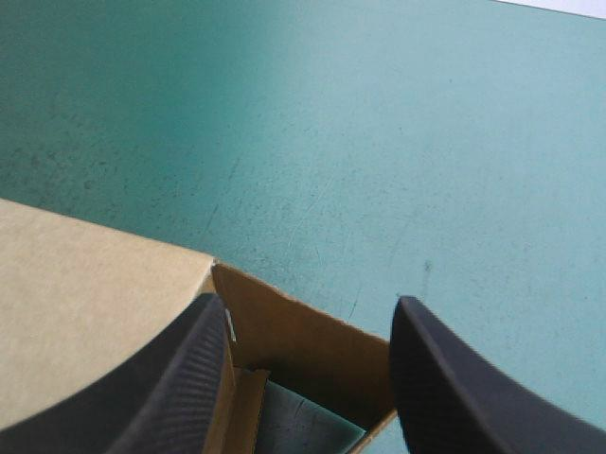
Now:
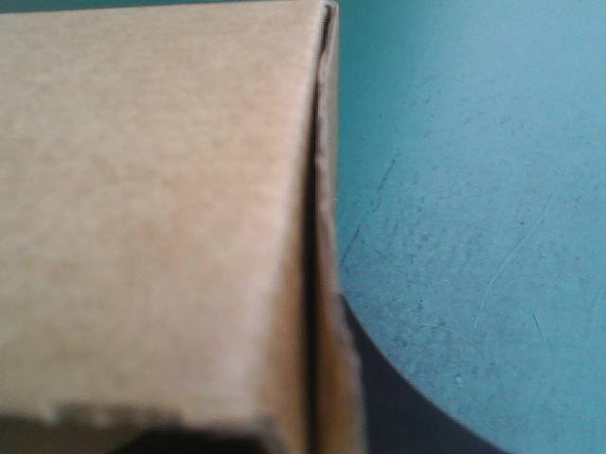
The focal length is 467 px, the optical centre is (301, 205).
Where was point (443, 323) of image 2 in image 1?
[267, 257]
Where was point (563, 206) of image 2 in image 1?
[336, 184]
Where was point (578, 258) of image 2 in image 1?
[341, 214]
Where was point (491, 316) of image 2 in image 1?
[294, 250]
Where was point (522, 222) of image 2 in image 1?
[313, 195]
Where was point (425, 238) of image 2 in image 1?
[258, 208]
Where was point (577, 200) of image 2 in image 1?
[343, 179]
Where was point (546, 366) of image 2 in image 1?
[320, 273]
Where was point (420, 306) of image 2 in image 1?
[255, 249]
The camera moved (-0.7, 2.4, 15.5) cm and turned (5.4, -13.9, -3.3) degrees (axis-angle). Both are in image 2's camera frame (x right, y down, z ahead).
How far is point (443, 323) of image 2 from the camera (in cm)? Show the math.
In image 1: (267, 257)
Lens distortion: small
Corrected for the turn = (267, 257) rotated by (-5.4, 13.9, 3.3) degrees = (377, 304)
Parallax in x = 377 - 443 = -66 px
Pixels from centre = 377 - 301 = 76 px
Depth = (focal length * move right - pixels from centre * move ahead) / parallax = (467 * (-0.7) - 76 * 15.5) / (-66) = (-326.9 - 1178) / (-66) = -1504.9 / (-66) = 22.8 cm
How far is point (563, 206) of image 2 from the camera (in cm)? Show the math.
In image 1: (336, 184)
Lens distortion: small
Corrected for the turn = (336, 184) rotated by (-5.4, 13.9, 3.3) degrees = (454, 234)
Parallax in x = 454 - 563 = -109 px
Pixels from centre = 454 - 301 = 153 px
Depth = (focal length * move right - pixels from centre * move ahead) / parallax = (467 * (-0.7) - 153 * 15.5) / (-109) = (-326.9 - 2371.5) / (-109) = -2698.4 / (-109) = 24.8 cm
